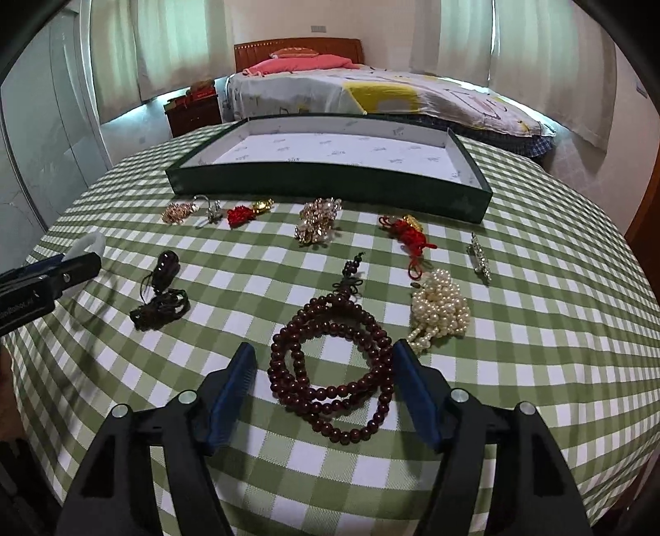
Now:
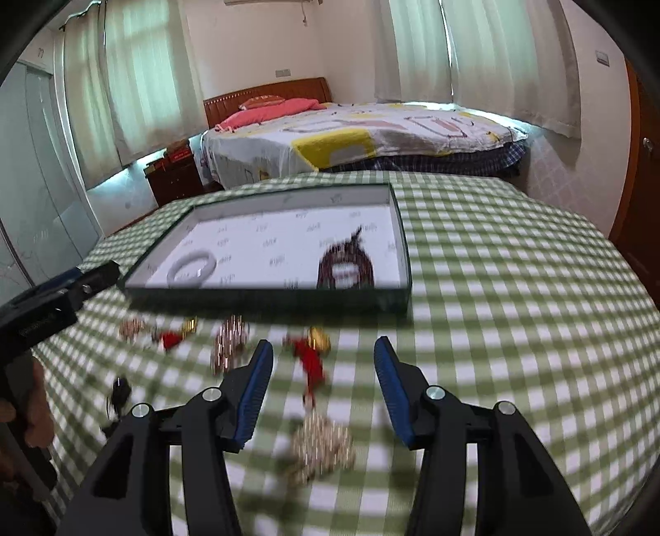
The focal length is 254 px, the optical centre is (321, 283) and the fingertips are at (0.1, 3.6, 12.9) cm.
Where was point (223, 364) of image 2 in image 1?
[317, 232]
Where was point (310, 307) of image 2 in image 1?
[393, 203]
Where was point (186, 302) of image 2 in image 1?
[253, 188]
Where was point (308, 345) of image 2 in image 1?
[408, 224]
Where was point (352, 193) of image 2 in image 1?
[415, 129]
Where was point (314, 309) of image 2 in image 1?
[398, 205]
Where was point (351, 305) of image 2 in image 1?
[432, 206]
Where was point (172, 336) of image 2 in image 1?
[241, 211]
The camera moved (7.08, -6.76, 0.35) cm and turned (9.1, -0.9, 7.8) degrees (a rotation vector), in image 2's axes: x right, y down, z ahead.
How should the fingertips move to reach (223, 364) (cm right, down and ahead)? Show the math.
In image 1: (317, 232)
Lens distortion: too large to triangulate
Depth by eye ≈ 17.8 cm
Right of the camera ≈ -7.6 cm
Down from the camera ≈ 6.3 cm
Offset = (right, down, depth) - fingertips = (-7.6, 6.3, 17.8) - (0.1, 3.6, 12.9) = (-7.7, 2.7, 4.9) cm
Would the fingertips close on that exact spot? no
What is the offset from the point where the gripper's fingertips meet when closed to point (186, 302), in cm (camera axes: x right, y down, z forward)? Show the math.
In image 1: (253, 188)
Lens distortion: too large to triangulate
Depth by eye ≈ 22.7 cm
Right of the camera ≈ -13.5 cm
Down from the camera ≈ 1.9 cm
Offset = (right, down, depth) - fingertips = (-13.5, 1.9, 22.7) - (0.1, 3.6, 12.9) = (-13.6, -1.7, 9.8) cm
Would the fingertips close on that exact spot? no
